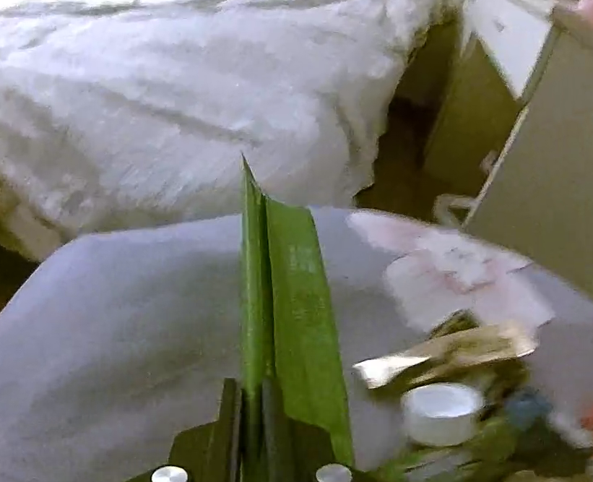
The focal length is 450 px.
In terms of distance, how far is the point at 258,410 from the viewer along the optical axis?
0.335 feet

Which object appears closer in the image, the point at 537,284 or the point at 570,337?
the point at 570,337

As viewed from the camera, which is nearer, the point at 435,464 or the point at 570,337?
the point at 435,464

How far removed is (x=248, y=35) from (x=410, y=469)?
0.717 metres

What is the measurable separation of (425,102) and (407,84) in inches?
4.06

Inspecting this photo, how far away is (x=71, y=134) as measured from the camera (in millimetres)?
425

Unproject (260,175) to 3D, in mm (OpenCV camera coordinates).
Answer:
(-35, -64, 430)

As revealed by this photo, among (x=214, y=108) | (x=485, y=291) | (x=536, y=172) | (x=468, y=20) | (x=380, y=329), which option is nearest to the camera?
(x=380, y=329)

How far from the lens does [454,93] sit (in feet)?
4.427

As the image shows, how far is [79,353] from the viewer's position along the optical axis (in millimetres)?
182

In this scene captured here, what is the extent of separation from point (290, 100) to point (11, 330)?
46.2 cm

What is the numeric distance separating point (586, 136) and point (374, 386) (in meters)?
0.682

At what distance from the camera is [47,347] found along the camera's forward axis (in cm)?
17.8

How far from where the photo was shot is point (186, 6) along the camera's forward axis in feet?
3.523

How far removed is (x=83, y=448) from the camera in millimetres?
153

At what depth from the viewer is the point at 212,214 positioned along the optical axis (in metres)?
0.403

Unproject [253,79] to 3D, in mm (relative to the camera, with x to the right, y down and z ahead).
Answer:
(-54, -221, 575)

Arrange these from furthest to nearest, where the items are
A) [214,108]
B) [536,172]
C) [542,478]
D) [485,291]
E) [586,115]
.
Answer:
[536,172], [586,115], [214,108], [485,291], [542,478]

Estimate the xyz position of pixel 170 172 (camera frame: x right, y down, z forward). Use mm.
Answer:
(-119, -67, 411)

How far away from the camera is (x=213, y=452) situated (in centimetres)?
8.1

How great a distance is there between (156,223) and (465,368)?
295 mm

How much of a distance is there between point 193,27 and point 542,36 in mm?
589

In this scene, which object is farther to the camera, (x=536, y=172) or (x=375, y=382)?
(x=536, y=172)
